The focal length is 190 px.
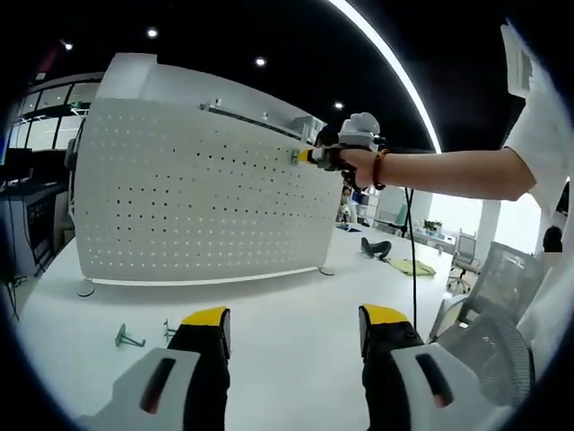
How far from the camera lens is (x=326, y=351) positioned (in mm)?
262

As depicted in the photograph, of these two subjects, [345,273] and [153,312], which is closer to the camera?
[153,312]

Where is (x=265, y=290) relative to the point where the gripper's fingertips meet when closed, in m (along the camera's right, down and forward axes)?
(-0.062, 0.119, 0.309)

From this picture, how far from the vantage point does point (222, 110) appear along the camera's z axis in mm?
1892

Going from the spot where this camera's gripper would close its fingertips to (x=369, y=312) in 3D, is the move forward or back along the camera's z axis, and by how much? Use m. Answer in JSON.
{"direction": "back", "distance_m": 0.031}

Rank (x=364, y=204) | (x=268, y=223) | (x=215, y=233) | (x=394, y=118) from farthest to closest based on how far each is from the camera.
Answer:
(x=364, y=204) > (x=394, y=118) > (x=268, y=223) > (x=215, y=233)

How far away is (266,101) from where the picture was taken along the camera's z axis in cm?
279.8

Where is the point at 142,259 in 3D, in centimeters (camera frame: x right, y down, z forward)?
(-30.5, 7.9, 29.2)

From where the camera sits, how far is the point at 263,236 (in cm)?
46.4

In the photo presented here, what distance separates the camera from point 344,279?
57.8 cm

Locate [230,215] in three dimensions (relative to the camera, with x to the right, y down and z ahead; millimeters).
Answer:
(-132, -9, 399)

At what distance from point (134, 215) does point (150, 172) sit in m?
0.086

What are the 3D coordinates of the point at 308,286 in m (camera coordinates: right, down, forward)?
(0.045, 0.182, 0.494)

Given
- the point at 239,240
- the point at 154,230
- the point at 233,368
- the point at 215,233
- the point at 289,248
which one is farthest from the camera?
the point at 289,248

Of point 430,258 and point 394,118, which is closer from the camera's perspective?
point 430,258

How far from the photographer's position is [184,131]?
0.949 feet

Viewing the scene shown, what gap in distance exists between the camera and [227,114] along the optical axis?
2011 millimetres

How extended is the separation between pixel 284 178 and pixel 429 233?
3622 millimetres

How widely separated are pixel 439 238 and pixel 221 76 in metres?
4.566

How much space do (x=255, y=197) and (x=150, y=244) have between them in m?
0.256

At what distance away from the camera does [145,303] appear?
9.91 inches

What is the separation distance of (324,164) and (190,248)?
332mm

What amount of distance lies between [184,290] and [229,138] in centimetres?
33.4

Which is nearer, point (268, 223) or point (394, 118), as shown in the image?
point (268, 223)

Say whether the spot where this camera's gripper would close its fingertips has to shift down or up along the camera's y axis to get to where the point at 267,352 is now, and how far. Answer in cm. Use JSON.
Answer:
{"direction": "down", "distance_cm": 15.7}

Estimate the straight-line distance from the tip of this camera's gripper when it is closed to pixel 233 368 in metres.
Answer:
0.188

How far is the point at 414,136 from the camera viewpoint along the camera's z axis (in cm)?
351.1
